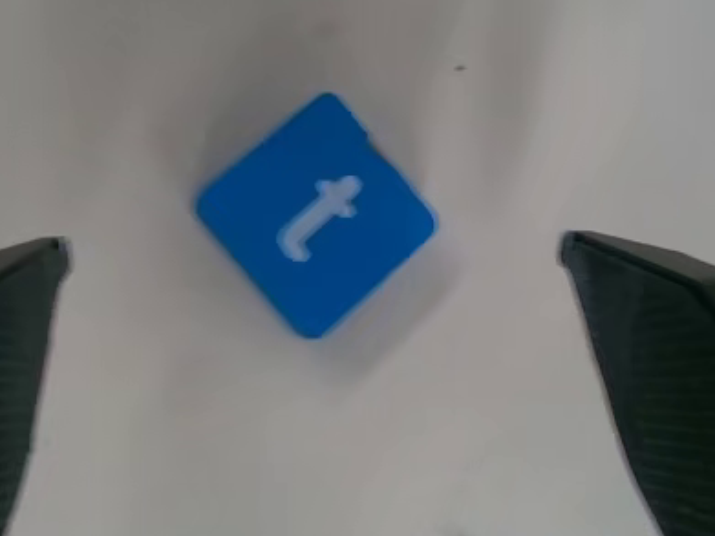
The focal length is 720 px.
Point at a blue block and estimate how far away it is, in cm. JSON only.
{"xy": [319, 218], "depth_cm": 13.0}
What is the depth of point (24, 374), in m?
0.092
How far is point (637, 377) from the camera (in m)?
0.086
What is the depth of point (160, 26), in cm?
14.4
